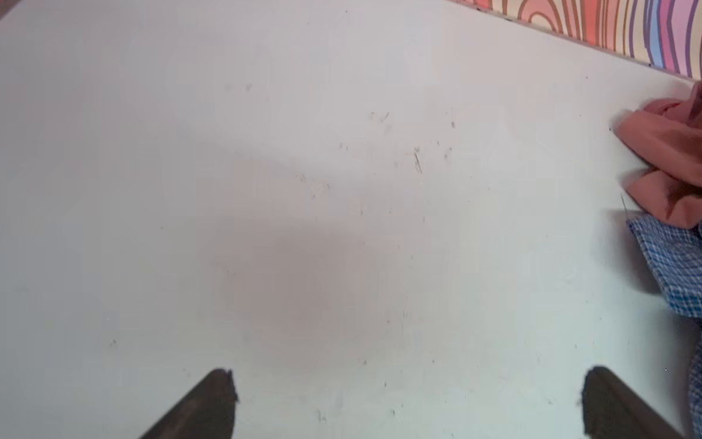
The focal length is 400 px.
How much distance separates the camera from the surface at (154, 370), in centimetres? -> 22 centimetres or so.
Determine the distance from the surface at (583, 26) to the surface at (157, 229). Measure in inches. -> I get 19 inches.
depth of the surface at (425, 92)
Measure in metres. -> It's roughly 0.33 metres from the lens.
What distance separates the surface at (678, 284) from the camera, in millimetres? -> Its depth is about 230 millimetres.
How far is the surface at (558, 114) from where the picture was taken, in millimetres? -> Roughly 342 millimetres.
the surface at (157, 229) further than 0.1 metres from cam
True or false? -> true
